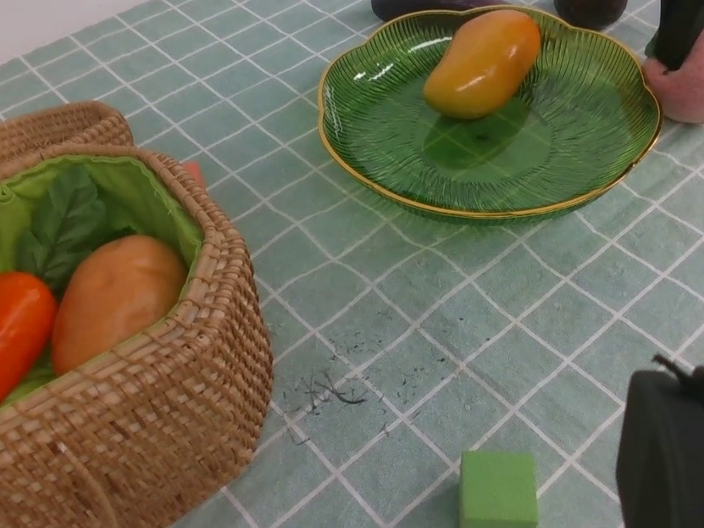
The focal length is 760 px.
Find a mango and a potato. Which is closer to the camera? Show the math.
Mango: at (479, 73), depth ≈ 53.3 cm
Potato: at (125, 285), depth ≈ 35.7 cm
Depths: 35.7 < 53.3
Answer: potato
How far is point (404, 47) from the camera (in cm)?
59.5
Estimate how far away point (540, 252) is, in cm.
47.2
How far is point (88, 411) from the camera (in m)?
0.293
